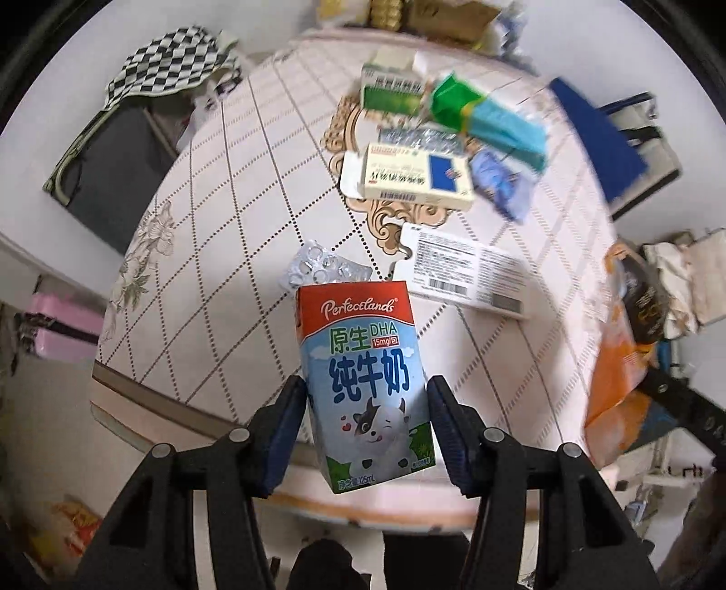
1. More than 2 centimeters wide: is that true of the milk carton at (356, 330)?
Yes.
